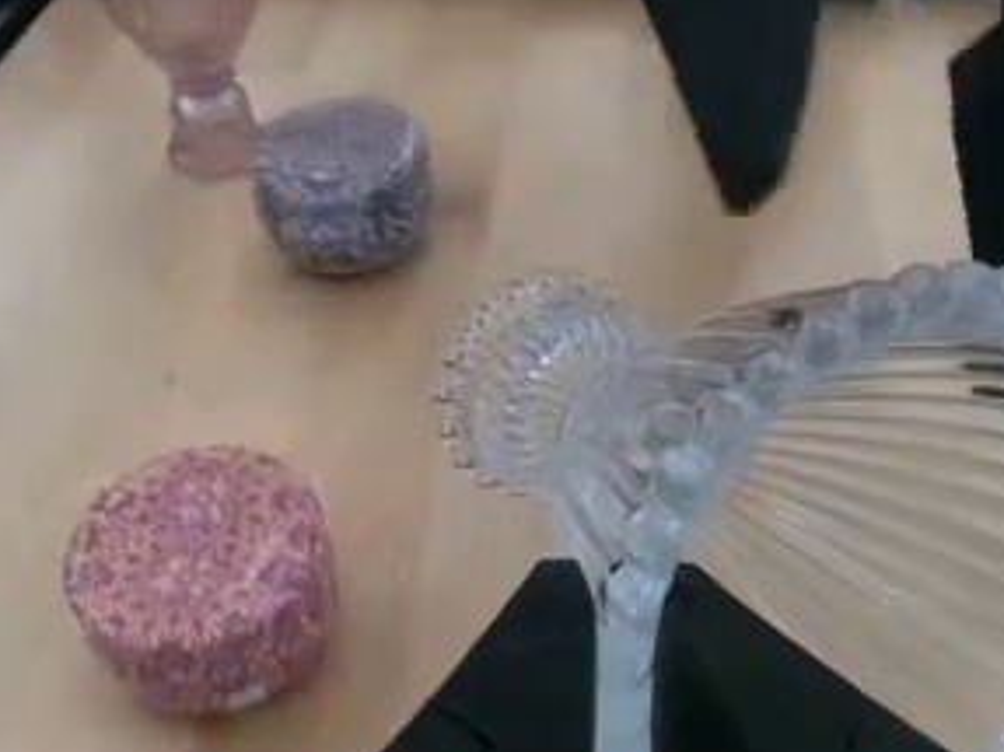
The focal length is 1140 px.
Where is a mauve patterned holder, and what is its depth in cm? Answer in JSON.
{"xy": [201, 564], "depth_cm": 26.6}
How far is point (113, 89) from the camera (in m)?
0.489
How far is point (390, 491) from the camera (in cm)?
33.0
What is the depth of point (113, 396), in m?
0.359
